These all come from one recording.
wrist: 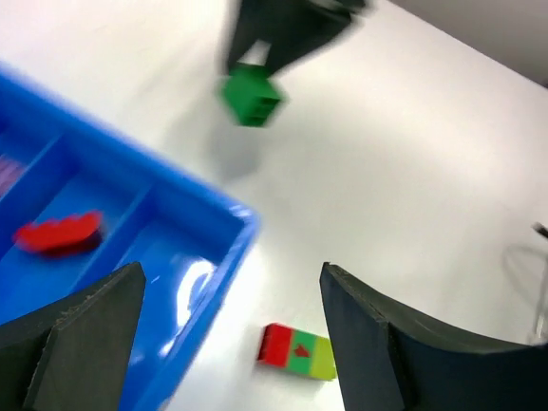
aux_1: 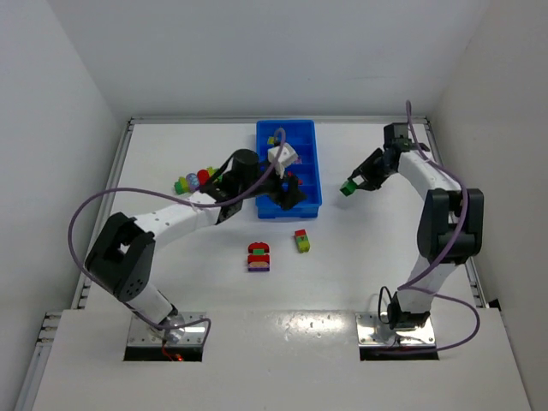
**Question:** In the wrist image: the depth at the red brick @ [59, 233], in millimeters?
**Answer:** 290 millimetres

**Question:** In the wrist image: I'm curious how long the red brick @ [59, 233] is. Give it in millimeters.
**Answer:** 77 millimetres

